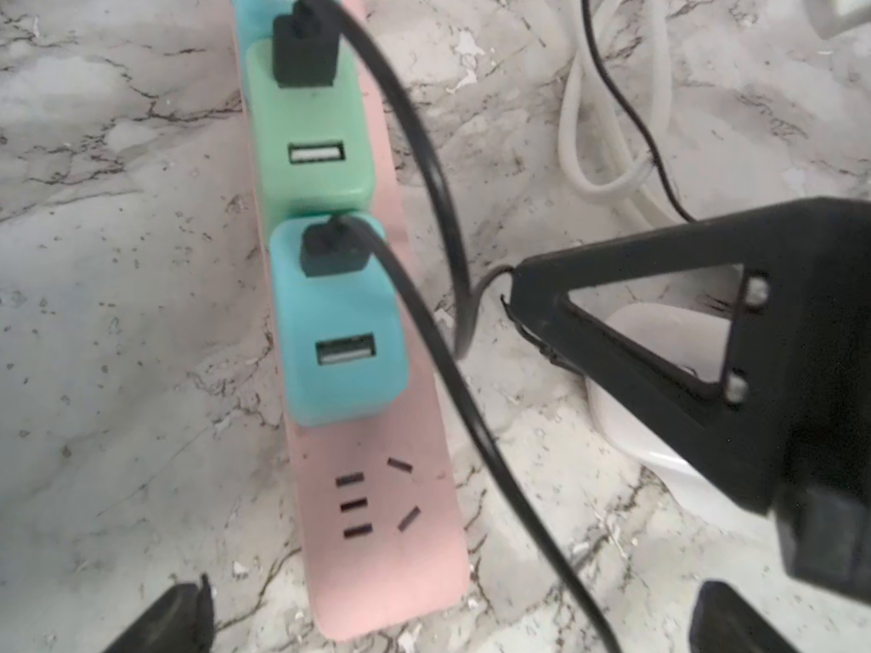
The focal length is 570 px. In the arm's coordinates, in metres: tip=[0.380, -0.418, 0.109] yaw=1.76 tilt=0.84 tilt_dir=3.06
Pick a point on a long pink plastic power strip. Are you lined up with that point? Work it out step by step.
Long pink plastic power strip: at (376, 556)
Spot straight below the gripper: (373, 562)
Error right in the image ≈ 0.000 m
Error up in the image ≈ 0.001 m
Image right, in the arm's axes = (cos(yaw), sin(yaw)) = (cos(1.76), sin(1.76)) = (-0.188, 0.982)
Image up, in the arm's axes = (-sin(yaw), cos(yaw)) = (-0.982, -0.188)
Move = error right × image right + error up × image up = 0.000 × (-0.188, 0.982) + 0.001 × (-0.982, -0.188) = (-0.001, 0.000) m
Goal = tip + move = (0.380, -0.418) + (-0.001, 0.000) = (0.379, -0.418) m
Length of the move = √((-0.001)² + 0.000²) = 0.001 m
Lined up (within 0.02 m)? 0.001 < 0.02, so yes
